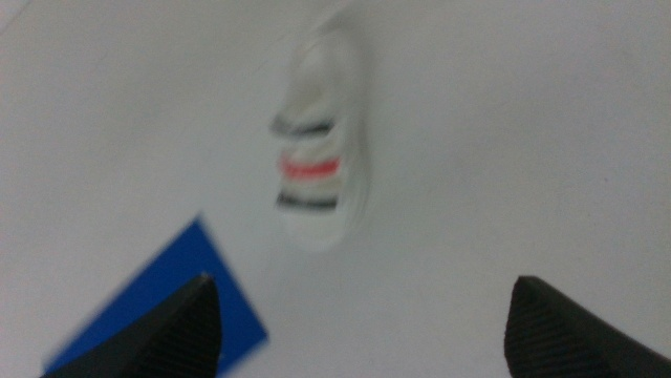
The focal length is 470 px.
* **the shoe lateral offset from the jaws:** left by 1.5cm
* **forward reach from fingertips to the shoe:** 16.1cm
